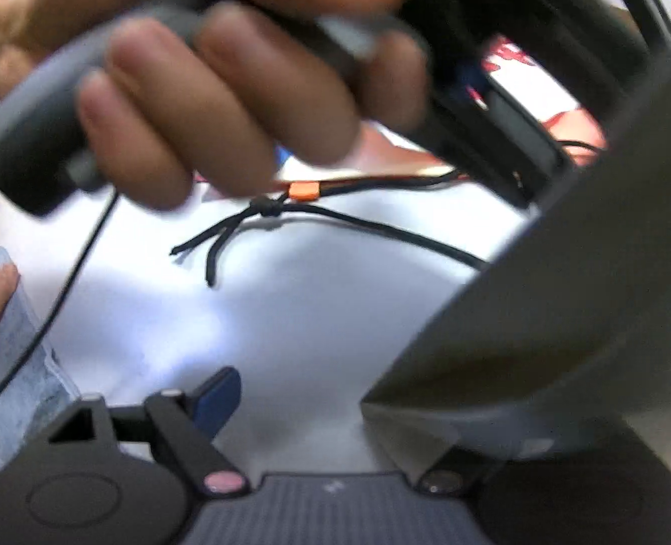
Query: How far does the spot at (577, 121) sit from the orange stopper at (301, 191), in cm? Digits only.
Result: 26.9
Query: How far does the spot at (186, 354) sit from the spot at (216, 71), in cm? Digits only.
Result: 18.3
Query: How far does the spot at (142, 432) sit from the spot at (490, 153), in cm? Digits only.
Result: 13.8
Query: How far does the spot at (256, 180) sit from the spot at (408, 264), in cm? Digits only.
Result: 15.9
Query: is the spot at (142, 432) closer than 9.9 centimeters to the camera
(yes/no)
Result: Yes
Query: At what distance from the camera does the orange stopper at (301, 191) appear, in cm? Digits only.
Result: 26.4
